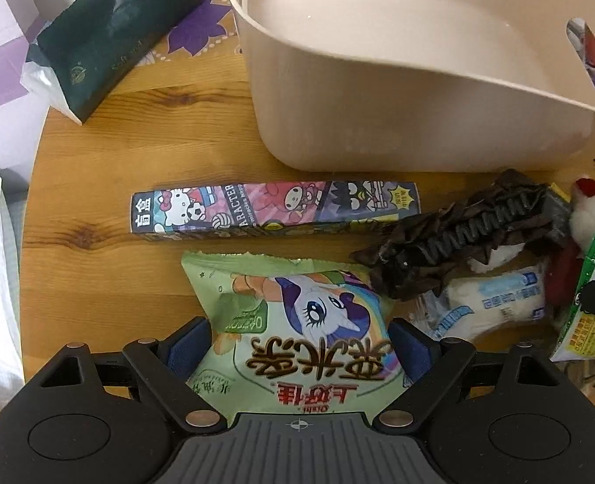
Give me the depth of point (535, 326). A rough figure will do.
About 193 mm.
Any idea how far the white-and-blue packet at (494, 304) is from point (464, 273)? A rough figure will do.
About 29 mm.
Guess how far the white-and-blue packet at (494, 304) is from the lens. A rough figure will do.
Approximately 177 mm.
Could you estimate how far point (455, 76) is from the camera? A rough figure will do.
It's roughly 86 mm from the lens.
Depth difference? point (94, 112) vs. point (186, 411). A rough figure will do.
141 mm behind.
What's the range from the camera to point (48, 317)? A rough figure will do.
Depth: 175 mm.
Quick check: how far is point (535, 326) from point (186, 411)? A rough figure will do.
Close to 241 mm.
Has point (464, 273) got more than 100 mm of space between it and the camera? Answer yes or no.
Yes.
